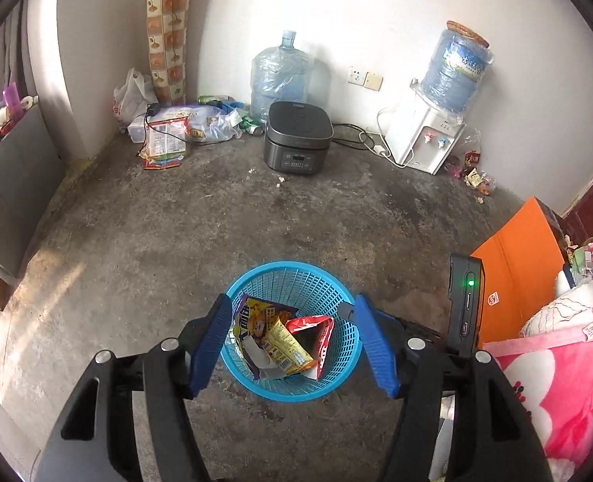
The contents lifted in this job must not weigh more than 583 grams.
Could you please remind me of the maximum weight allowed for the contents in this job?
The maximum weight allowed is 583 grams.

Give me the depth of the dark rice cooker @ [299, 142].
about 747 millimetres

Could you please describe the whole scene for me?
A two-armed gripper with blue fingertips is positioned around a blue plastic basket holding colourful packets on a bare grey floor. Along the pale wall behind it are a dark rice cooker, a large water bottle, a water dispenser and some bags and packaging. An orange panel and pink fabric with white patches are on the right.

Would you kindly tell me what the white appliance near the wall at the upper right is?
It is a water dispenser with a large bottle on top.

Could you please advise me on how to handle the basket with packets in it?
Grip the rim gently and keep it level.

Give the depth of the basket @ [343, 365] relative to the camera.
about 380 millimetres

